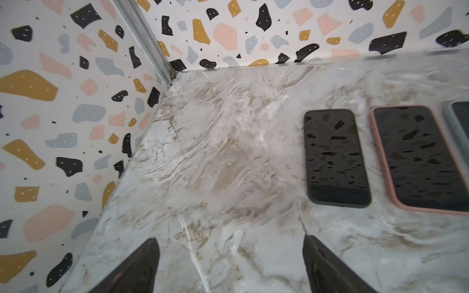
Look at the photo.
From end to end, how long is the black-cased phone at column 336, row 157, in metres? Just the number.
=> 0.15
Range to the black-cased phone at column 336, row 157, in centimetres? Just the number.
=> 24
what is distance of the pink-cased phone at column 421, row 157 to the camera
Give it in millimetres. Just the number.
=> 214
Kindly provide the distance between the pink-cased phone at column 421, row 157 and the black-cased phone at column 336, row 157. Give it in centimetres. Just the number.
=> 10
